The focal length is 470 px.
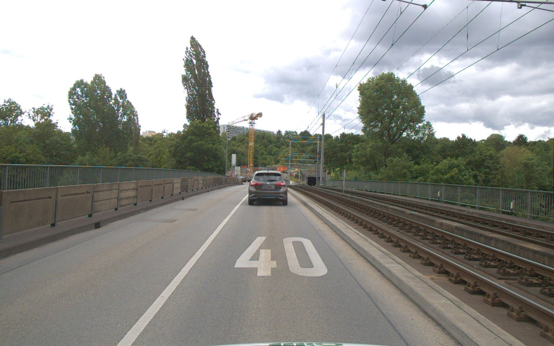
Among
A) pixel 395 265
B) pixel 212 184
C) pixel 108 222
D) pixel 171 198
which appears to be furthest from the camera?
pixel 212 184

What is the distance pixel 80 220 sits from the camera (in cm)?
1137

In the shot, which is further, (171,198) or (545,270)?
(171,198)

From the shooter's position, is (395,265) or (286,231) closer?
(395,265)

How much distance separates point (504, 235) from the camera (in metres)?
11.9

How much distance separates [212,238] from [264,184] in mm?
9665

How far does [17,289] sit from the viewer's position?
5667mm

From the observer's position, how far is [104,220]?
39.7 feet

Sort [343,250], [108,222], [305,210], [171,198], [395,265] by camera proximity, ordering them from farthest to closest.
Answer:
[171,198], [305,210], [108,222], [343,250], [395,265]

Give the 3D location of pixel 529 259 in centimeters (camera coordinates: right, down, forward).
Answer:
(424, 146, 799)

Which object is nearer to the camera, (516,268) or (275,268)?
(275,268)

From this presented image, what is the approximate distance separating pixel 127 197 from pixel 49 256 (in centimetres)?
757

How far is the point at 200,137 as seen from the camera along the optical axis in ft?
260

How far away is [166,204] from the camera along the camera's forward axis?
19413 millimetres

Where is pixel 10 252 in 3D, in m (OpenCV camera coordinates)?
(-4.44, 1.28, 7.63)

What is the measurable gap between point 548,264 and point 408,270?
3.66 metres

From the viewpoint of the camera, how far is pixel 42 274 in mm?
6458

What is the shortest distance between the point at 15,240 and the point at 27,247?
1.08ft

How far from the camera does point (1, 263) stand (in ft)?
22.5

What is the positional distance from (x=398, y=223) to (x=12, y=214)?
10148mm

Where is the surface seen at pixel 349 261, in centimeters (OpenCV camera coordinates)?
(114, 147, 787)

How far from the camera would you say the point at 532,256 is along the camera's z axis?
897 cm

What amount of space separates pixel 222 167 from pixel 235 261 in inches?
2837
